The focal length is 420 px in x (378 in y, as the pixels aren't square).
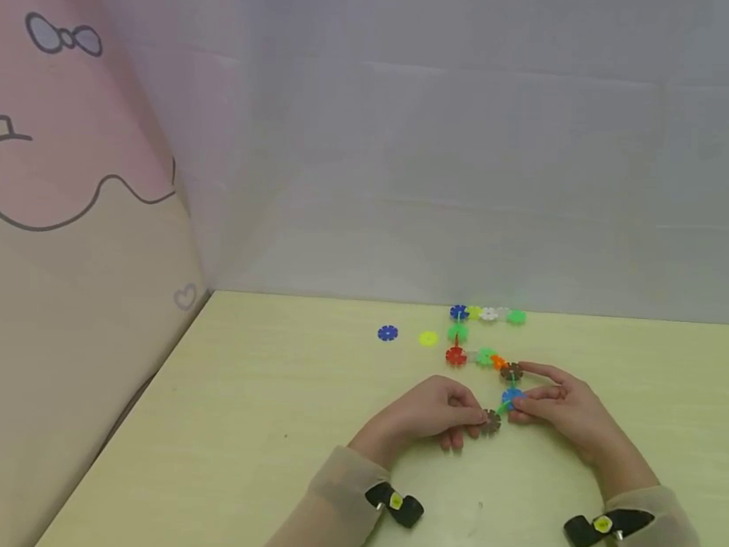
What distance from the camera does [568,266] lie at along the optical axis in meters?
0.59

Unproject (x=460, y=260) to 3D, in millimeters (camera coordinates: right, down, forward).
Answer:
(145, -21, 623)

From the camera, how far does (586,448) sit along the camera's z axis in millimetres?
449

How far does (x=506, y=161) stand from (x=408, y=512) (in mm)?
469

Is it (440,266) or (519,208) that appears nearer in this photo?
(519,208)

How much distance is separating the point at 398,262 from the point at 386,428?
28.0 cm

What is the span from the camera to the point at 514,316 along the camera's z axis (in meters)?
0.64

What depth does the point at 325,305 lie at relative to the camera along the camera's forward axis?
739mm

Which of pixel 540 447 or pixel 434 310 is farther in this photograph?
pixel 434 310

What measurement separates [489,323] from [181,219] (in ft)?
1.76

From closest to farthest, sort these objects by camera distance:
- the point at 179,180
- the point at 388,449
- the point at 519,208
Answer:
the point at 388,449 < the point at 519,208 < the point at 179,180

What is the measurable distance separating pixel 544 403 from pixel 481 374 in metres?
0.11

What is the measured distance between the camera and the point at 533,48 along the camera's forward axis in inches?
16.26

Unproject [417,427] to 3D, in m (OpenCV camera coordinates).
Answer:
(0.061, 0.195, 0.480)

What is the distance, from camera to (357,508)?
1.427 ft

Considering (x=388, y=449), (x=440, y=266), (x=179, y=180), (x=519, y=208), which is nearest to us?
(x=388, y=449)

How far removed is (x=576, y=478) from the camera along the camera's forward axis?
471 mm

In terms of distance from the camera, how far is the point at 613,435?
1.424 feet

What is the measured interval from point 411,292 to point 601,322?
311 mm

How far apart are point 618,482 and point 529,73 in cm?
49.9

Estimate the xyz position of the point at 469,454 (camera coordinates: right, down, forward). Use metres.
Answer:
(0.133, 0.254, 0.521)

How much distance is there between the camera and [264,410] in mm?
614

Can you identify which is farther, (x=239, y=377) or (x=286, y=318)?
(x=286, y=318)
